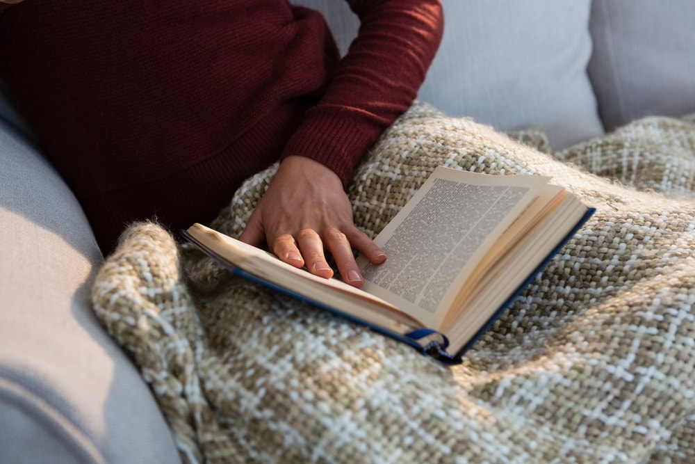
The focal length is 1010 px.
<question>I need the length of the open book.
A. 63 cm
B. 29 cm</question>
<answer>B</answer>
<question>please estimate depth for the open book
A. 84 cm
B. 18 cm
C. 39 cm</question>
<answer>A</answer>
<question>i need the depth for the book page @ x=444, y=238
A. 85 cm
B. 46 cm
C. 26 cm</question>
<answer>A</answer>
